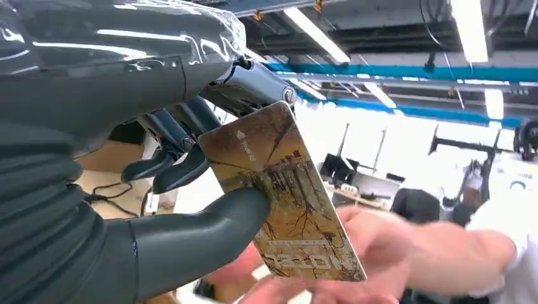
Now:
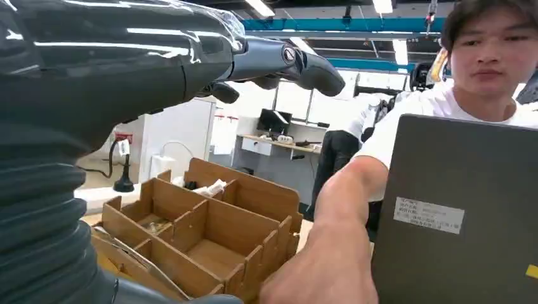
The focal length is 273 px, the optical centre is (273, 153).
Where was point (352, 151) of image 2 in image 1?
[432, 214]
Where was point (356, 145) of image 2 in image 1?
[437, 208]
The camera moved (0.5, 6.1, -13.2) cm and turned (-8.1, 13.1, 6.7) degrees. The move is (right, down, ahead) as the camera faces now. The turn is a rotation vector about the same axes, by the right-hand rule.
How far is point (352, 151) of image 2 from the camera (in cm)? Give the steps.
Same point in image 1: (432, 214)
Lens distortion: small
With the camera's turn undone = (432, 214) rotated by (8.1, -13.1, -6.7) degrees = (358, 157)
Shift in x = 358 - 352 = 6 px, too small to triangulate
Depth ≈ 215.3 cm
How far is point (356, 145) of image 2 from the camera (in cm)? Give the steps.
Same point in image 1: (437, 208)
Lens distortion: small
With the camera's turn undone = (437, 208) rotated by (8.1, -13.1, -6.7) degrees = (362, 151)
Shift in x = 362 - 356 = 6 px, too small to triangulate
Depth ≈ 212.3 cm
